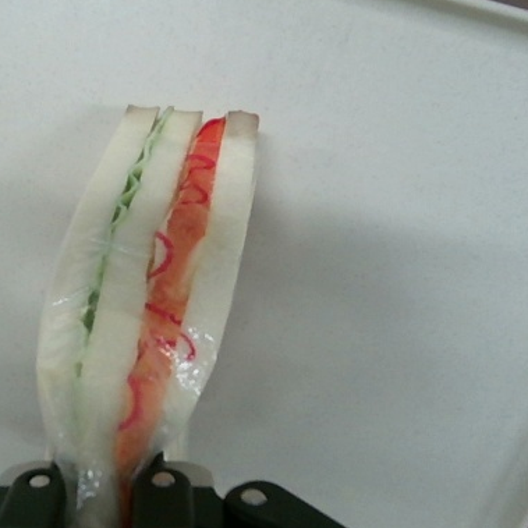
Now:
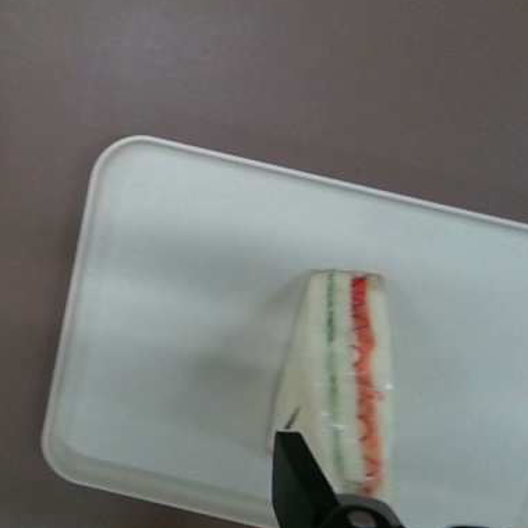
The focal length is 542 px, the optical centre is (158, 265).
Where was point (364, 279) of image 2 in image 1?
[218, 122]
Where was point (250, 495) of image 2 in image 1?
hidden
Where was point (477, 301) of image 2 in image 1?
[422, 170]
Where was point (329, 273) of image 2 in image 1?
[154, 113]
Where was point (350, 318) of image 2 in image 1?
[175, 183]
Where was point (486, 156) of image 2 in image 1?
out of view
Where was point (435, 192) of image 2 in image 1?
out of view
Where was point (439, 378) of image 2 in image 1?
[355, 308]
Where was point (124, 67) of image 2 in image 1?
out of view
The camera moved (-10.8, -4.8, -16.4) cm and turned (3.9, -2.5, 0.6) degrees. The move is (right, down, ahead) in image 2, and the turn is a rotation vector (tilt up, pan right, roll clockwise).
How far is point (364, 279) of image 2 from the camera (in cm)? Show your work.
Same point in image 1: (218, 122)
Lens distortion: small
With the camera's turn undone = (218, 122) rotated by (-3.9, 2.5, -0.6) degrees = (240, 159)
Disparity in x = 240 - 364 = -124 px
Pixels from centre = 240 - 158 = 82 px
Depth = (focal length · move right - pixels from centre · move ahead) / disparity = (542 · (-10.8) - 82 · (-16.4)) / (-124) = (-5853.6 - (-1344.8)) / (-124) = -4508.8 / (-124) = 36.4 cm
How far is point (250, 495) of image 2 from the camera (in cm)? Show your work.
Same point in image 1: hidden, so can't triangulate
Depth ≈ 41.6 cm
